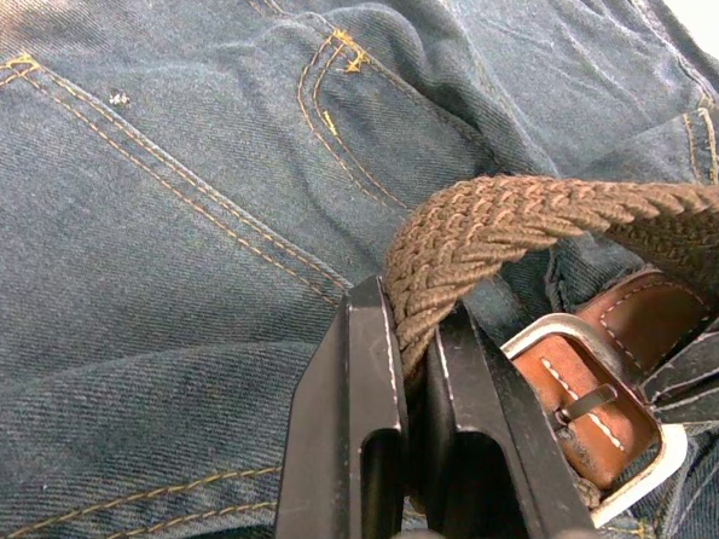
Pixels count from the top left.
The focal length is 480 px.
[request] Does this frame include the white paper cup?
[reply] no
[request] Quick sanity check: the braided belt at pixel (514,222) more than 5.4 centimeters out from the camera?
[reply] yes
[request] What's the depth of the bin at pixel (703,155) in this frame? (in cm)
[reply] I don't see any bin in this image.
